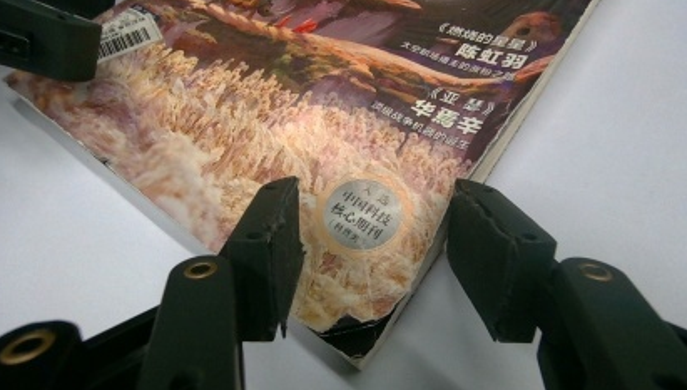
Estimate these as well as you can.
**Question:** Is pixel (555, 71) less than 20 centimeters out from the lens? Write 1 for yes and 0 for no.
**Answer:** 1

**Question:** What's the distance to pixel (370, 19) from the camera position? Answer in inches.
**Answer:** 5.9 inches

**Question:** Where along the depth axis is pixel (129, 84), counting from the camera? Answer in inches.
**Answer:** 5.9 inches

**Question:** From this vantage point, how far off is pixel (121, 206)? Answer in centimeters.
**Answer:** 12.8 centimeters

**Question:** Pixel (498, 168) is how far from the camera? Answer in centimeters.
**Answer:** 12.3 centimeters

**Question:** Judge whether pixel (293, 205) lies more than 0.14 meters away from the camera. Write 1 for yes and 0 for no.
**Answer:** 0

